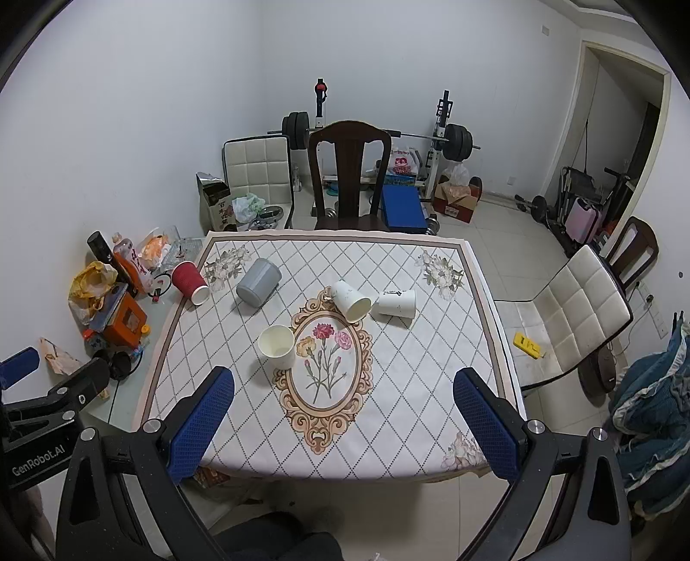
Question: Distance from the spot at pixel x=252, y=240 to the spot at pixel x=228, y=78 (cm)?
Answer: Looks like 123.0 centimeters.

Question: Let me know how far beyond the spot at pixel x=228, y=78 the spot at pixel x=431, y=134 sits along the viewing direction. In cm, please.
Answer: The spot at pixel x=431, y=134 is farther by 94.7 centimeters.

Question: Is the spot at pixel x=252, y=240 farther from the camera than the spot at pixel x=320, y=478, or is it the other way around?
Answer: Probably the spot at pixel x=252, y=240.

Question: Looking at this photo, is the spot at pixel x=279, y=208 farther from the camera than the spot at pixel x=533, y=118? Return a boolean.
Answer: false

Question: Depth reading at the spot at pixel x=205, y=172 (cm)?
Answer: 115.7 centimeters.

